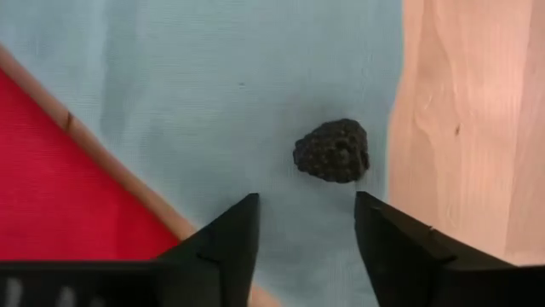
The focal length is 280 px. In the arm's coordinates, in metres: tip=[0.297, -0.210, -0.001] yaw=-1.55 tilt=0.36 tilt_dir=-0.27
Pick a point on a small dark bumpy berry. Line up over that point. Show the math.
Small dark bumpy berry: pixel (335, 151)
Spot straight below the gripper: (300, 204)
Gap right in the image: about 0.007 m
Gap up in the image: about 0.020 m
Image right, in the arm's axes = (cos(yaw), sin(yaw)) = (cos(-1.55), sin(-1.55)) = (0.021, -1.000)
Image up, in the arm's axes = (-sin(yaw), cos(yaw)) = (1.000, 0.021)
Move = gap right * image right + gap up * image up = 0.007 * (0.021, -1.000) + 0.020 * (1.000, 0.021) = (0.020, -0.007) m
New position = tip + move = (0.297, -0.210) + (0.020, -0.007) = (0.317, -0.217) m
Length of the move = sqrt(0.020^2 + (-0.007)^2) = 0.021 m
Lined up before the move (within 0.02 m)? 0.021 >= 0.02, so no
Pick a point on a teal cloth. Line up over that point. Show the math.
Teal cloth: pixel (213, 101)
Spot straight below the gripper: (300, 204)
Gap right in the image: about -0.033 m
Gap up in the image: about 0.040 m
Image right, in the arm's axes = (cos(yaw), sin(yaw)) = (cos(-1.55), sin(-1.55)) = (0.021, -1.000)
Image up, in the arm's axes = (-sin(yaw), cos(yaw)) = (1.000, 0.021)
Move = gap right * image right + gap up * image up = -0.033 * (0.021, -1.000) + 0.040 * (1.000, 0.021) = (0.039, 0.034) m
New position = tip + move = (0.297, -0.210) + (0.039, 0.034) = (0.336, -0.176) m
Length of the move = sqrt(0.039^2 + 0.034^2) = 0.052 m
Lined up before the move (within 0.02 m)? 0.052 >= 0.02, so no
